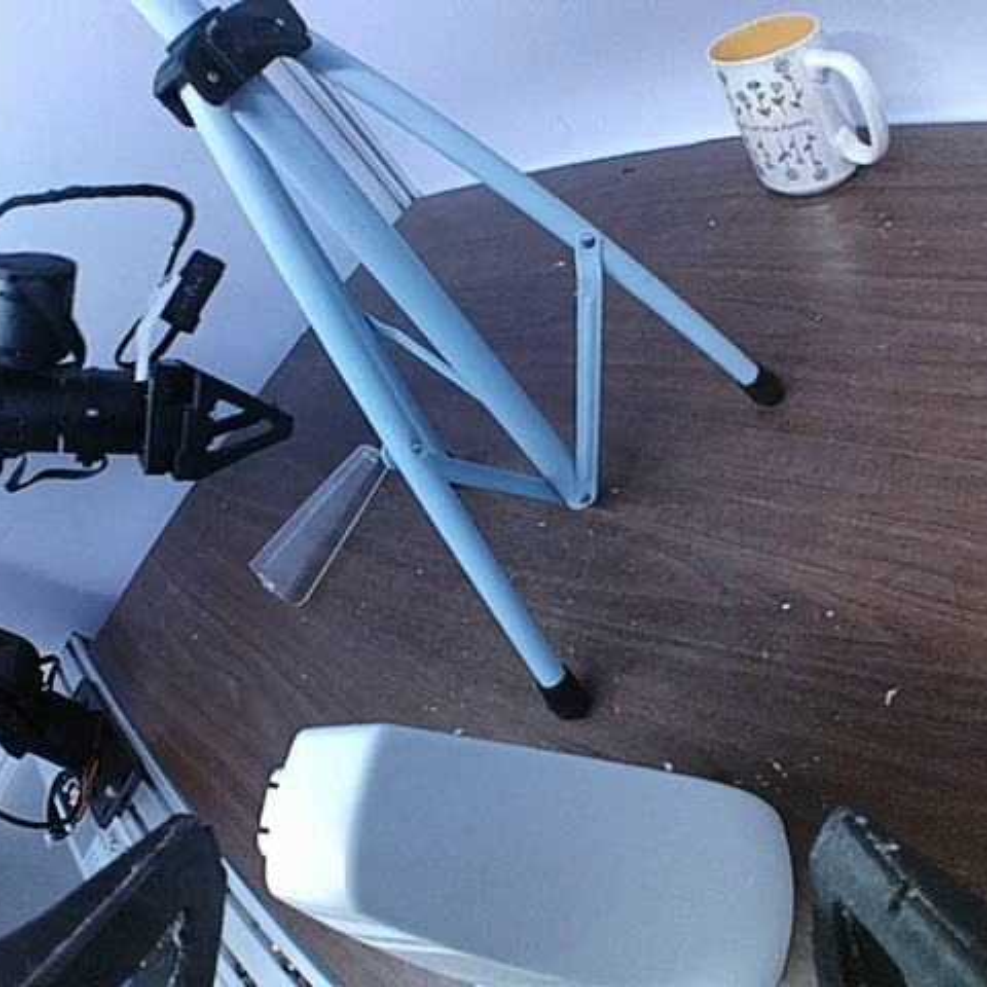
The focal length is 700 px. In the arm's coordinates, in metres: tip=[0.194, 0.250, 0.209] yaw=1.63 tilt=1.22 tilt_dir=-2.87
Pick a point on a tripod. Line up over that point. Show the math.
Tripod: pixel (262, 144)
Where the gripper would land: (762, 929)
Error right in the image: about -0.060 m
Error up in the image: about 0.221 m
Image right, in the arm's axes = (cos(yaw), sin(yaw)) = (cos(1.63), sin(1.63)) = (-0.059, 0.998)
Image up, in the arm's axes = (-sin(yaw), cos(yaw)) = (-0.998, -0.059)
Move = error right * image right + error up * image up = -0.060 * (-0.059, 0.998) + 0.221 * (-0.998, -0.059) = (-0.217, -0.073) m
Goal = tip + move = (0.194, 0.250) + (-0.217, -0.073) = (-0.023, 0.177) m
Length of the move = sqrt((-0.217)^2 + (-0.073)^2) = 0.229 m
Lined up to begin with (within 0.02 m)? 0.229 >= 0.02, so no
